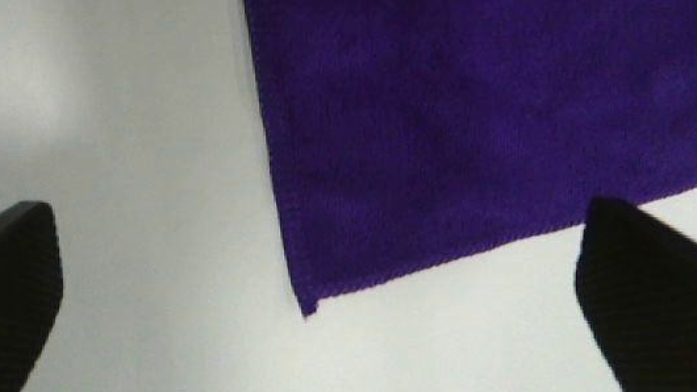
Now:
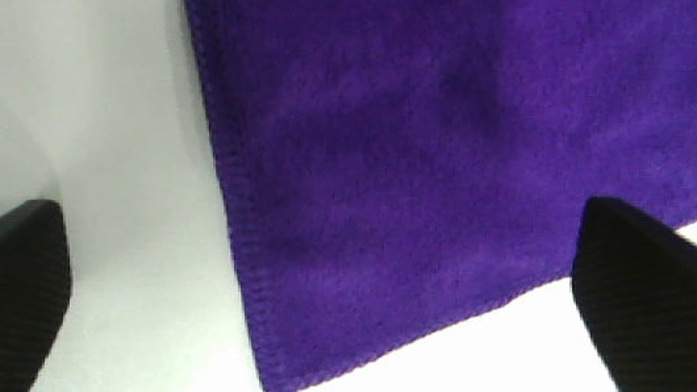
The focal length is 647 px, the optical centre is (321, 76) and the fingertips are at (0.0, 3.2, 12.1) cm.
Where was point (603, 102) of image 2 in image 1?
[563, 84]
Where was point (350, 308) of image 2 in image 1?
[362, 234]
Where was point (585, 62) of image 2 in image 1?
[546, 51]
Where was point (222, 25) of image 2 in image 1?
[266, 3]
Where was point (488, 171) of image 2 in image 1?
[470, 133]
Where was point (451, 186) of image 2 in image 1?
[440, 142]
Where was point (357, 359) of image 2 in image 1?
[368, 278]
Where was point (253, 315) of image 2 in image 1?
[286, 230]
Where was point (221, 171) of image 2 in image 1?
[264, 112]
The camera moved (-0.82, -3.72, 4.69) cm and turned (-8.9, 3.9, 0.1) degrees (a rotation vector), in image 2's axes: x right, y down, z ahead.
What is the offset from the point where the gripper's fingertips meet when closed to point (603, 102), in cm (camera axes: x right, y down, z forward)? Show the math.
Match in image 1: (563, 84)
Lens distortion: small
Corrected for the turn = (563, 84) rotated by (8.9, -3.9, -0.1) degrees = (516, -17)
Disparity in y = -17 - 102 = -119 px
Pixels from centre = -17 - 76 = -93 px
Depth = (focal length * move down - pixels from centre * move ahead) / disparity = (647 * (-3.72) - (-93) * 4.69) / (-119) = (-2406.84 - (-436.17)) / (-119) = -1970.67 / (-119) = 16.6 cm
Right of the camera = (x - centre x) * depth / focal length = (603 - 321) * 16.6 / 647 = 7.2 cm
Down from the camera = (y - centre y) * depth / focal length = (102 - 76) * 16.6 / 647 = 0.7 cm
From the fingertips = (right, down, depth) - fingertips = (7.2, 0.7, 16.6) - (0.0, 3.2, 12.1) = (7.2, -2.5, 4.5) cm
If I closed now, would that point be between the fingertips? no
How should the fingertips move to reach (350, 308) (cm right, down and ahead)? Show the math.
Match in image 1: (362, 234)
Lens distortion: small
Corrected for the turn = (362, 234) rotated by (8.9, -3.9, -0.1) degrees = (318, 130)
Disparity in y = 130 - 308 = -178 px
Pixels from centre = 130 - 76 = 54 px
Depth = (focal length * move down - pixels from centre * move ahead) / disparity = (647 * (-3.72) - 54 * 4.69) / (-178) = (-2406.84 - 253.26) / (-178) = -2660.1 / (-178) = 14.9 cm
Right of the camera = (x - centre x) * depth / focal length = (350 - 321) * 14.9 / 647 = 0.7 cm
Down from the camera = (y - centre y) * depth / focal length = (308 - 76) * 14.9 / 647 = 5.3 cm
From the fingertips = (right, down, depth) - fingertips = (0.7, 5.3, 14.9) - (0.0, 3.2, 12.1) = (0.7, 2.1, 2.8) cm
If I closed now, would that point be between the fingertips? no
